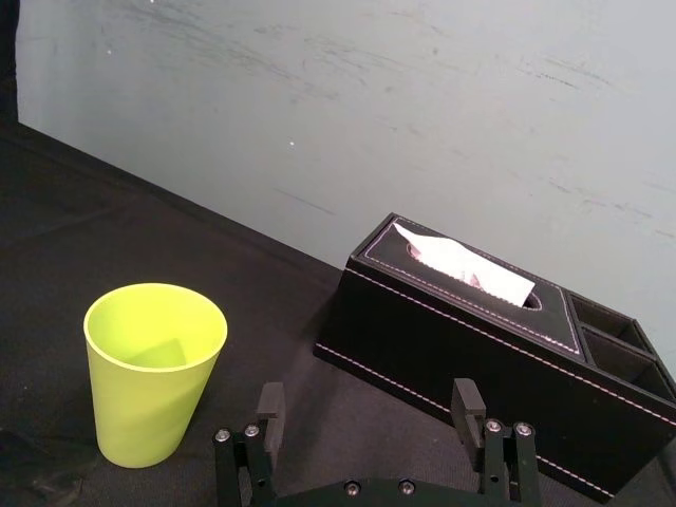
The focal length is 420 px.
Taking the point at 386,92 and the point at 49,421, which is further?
the point at 386,92

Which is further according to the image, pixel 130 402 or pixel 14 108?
pixel 14 108

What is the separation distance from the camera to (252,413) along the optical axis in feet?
0.891

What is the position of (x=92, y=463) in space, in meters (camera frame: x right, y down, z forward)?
(-0.130, 0.106, 0.214)

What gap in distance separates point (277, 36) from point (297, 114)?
0.124 metres

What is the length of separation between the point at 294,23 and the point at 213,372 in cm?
57.6

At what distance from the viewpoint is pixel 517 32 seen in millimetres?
555

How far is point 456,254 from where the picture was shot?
33.6 centimetres

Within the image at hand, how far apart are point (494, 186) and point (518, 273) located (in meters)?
0.304

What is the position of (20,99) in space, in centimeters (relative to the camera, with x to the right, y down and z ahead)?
(-69.0, -34.4, 88.4)

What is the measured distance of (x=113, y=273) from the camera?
1.141ft

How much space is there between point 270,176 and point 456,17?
15.27 inches

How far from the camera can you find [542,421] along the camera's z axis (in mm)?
288

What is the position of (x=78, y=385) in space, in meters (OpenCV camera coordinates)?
(-0.159, 0.076, 0.249)

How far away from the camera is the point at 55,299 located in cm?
30.2

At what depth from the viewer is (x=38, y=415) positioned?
0.226m

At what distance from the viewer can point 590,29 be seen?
1.733ft

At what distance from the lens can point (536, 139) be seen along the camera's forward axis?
1.934 ft

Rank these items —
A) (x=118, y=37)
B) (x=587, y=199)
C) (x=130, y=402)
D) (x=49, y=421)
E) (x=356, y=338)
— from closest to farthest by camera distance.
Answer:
(x=130, y=402) < (x=49, y=421) < (x=356, y=338) < (x=587, y=199) < (x=118, y=37)

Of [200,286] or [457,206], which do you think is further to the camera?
[457,206]

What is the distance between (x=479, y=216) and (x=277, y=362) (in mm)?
451

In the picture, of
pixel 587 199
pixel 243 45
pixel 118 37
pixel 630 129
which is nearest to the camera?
pixel 630 129

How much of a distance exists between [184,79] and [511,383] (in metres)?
0.736
